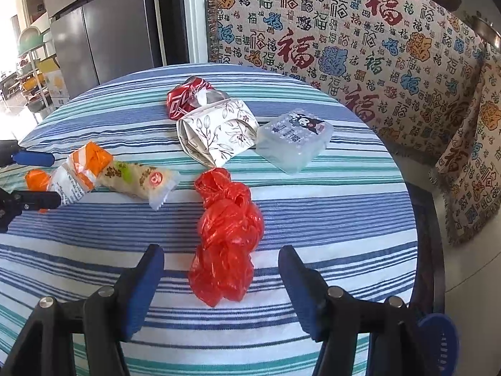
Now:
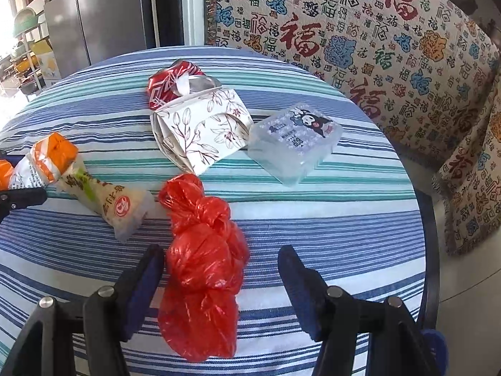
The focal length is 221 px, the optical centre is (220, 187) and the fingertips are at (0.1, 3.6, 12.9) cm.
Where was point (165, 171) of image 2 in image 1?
[190, 167]
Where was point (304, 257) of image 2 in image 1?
[307, 227]
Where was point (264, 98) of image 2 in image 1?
[266, 107]
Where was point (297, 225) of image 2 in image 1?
[300, 203]
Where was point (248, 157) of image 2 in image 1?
[256, 154]
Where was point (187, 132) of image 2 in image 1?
[209, 133]
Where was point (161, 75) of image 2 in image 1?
[179, 90]
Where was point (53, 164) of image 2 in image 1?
[93, 175]
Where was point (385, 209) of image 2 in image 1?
[375, 190]
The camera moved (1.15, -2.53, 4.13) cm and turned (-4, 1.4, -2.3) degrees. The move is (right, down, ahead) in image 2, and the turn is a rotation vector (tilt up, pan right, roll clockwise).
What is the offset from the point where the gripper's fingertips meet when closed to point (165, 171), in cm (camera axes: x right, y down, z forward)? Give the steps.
In image 1: (190, 167)
Lens distortion: small
With the camera's turn undone = (190, 167) rotated by (4, -1.4, 2.3) degrees = (185, 150)
Disparity in y = 150 - 171 = -21 px
Pixels from centre = 150 - 187 = -37 px
Depth = (focal length * move down - pixels from centre * move ahead) / disparity = (221 * (-2.53) - (-37) * 4.13) / (-21) = (-559.13 - (-152.81)) / (-21) = -406.32 / (-21) = 19.3 cm
Right of the camera = (x - centre x) * depth / focal length = (165 - 220) * 19.3 / 221 = -4.8 cm
Down from the camera = (y - centre y) * depth / focal length = (171 - 187) * 19.3 / 221 = -1.4 cm
From the fingertips = (right, down, depth) - fingertips = (-4.8, -1.4, 19.3) - (0.1, 3.6, 12.9) = (-4.9, -5.0, 6.4) cm
Between the fingers? no
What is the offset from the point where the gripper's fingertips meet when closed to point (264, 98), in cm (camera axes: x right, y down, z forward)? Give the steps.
In image 1: (266, 107)
Lens distortion: small
With the camera's turn undone = (266, 107) rotated by (4, -1.4, 2.3) degrees = (265, 91)
Disparity in y = 91 - 98 = -7 px, too small to triangulate
Depth ~ 26.8 cm
Right of the camera ~ 5.8 cm
Down from the camera ~ -11.6 cm
From the fingertips = (right, down, depth) - fingertips = (5.8, -11.6, 26.8) - (0.1, 3.6, 12.9) = (5.7, -15.2, 13.9) cm
Between the fingers? no
